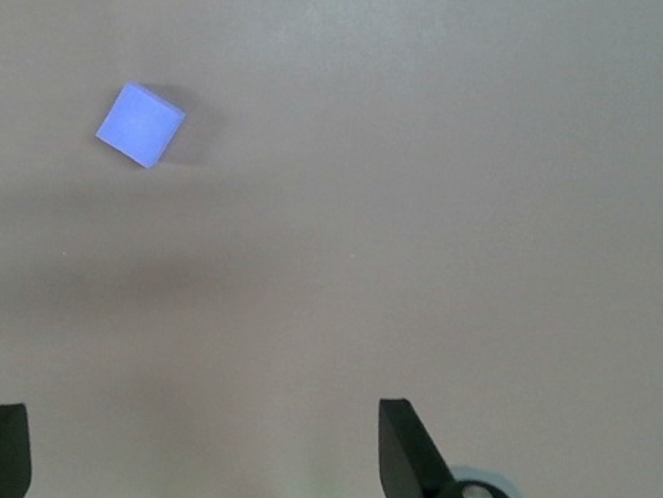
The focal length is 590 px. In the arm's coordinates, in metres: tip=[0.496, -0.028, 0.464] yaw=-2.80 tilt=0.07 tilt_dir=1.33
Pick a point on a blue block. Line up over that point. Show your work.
Blue block: at (140, 124)
Where the gripper would land: (245, 175)
Error right in the picture ≈ -0.097 m
Error up in the picture ≈ 0.059 m
Picture right, in the arm's axes = (cos(yaw), sin(yaw)) = (cos(-2.80), sin(-2.80)) = (-0.942, -0.335)
Picture up, in the arm's axes = (-sin(yaw), cos(yaw)) = (0.335, -0.942)
Move = error right * picture right + error up * picture up = -0.097 * (-0.942, -0.335) + 0.059 * (0.335, -0.942) = (0.111, -0.023) m
Goal = tip + move = (0.496, -0.028) + (0.111, -0.023) = (0.607, -0.051) m
Length of the move = sqrt(0.111^2 + (-0.023)^2) = 0.113 m
Lined up to begin with (within 0.02 m)? 0.113 >= 0.02, so no
